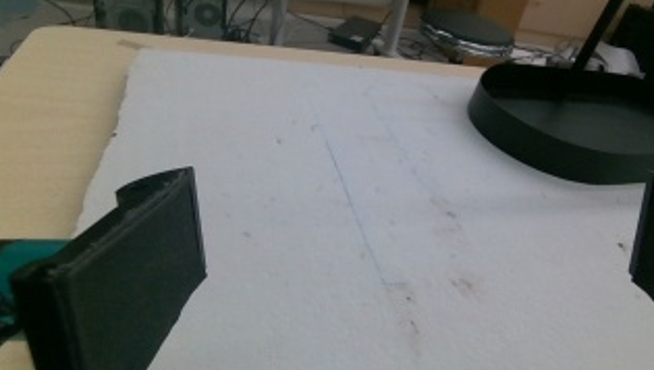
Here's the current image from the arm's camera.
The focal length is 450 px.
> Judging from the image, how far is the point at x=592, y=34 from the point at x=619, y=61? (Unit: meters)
Estimated: 2.193 meters.
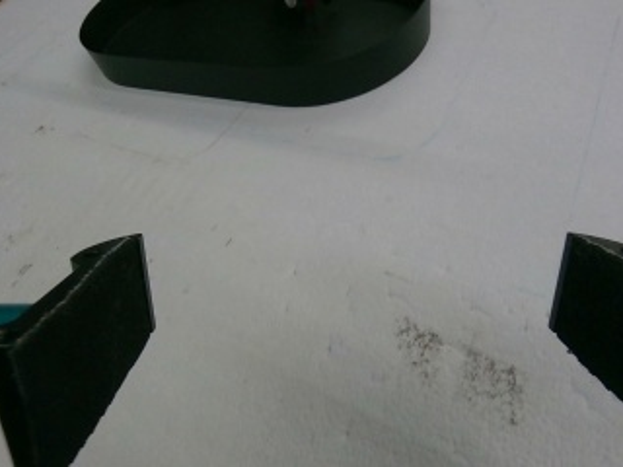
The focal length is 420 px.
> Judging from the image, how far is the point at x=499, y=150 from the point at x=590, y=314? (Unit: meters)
Estimated: 0.153 meters.
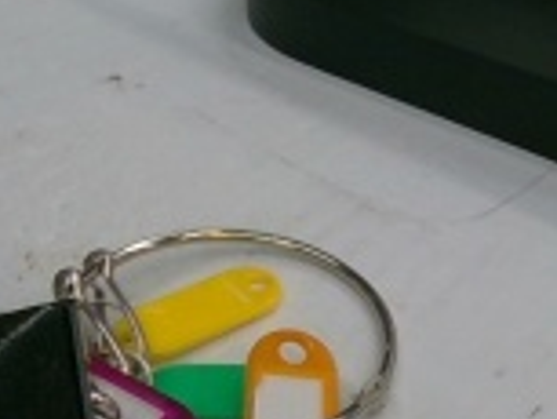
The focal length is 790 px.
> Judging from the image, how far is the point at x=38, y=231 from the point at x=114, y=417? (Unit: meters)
Estimated: 0.097 meters.
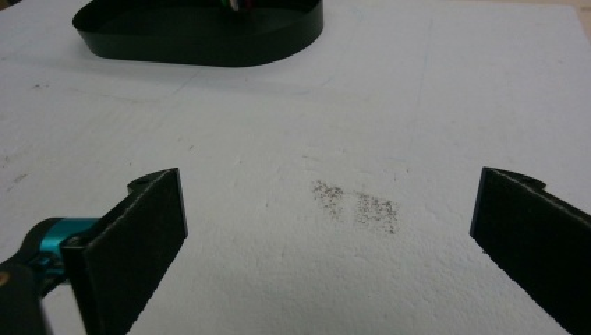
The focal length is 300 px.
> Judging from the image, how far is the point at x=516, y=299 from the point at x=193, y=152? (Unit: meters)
Estimated: 0.204 meters.
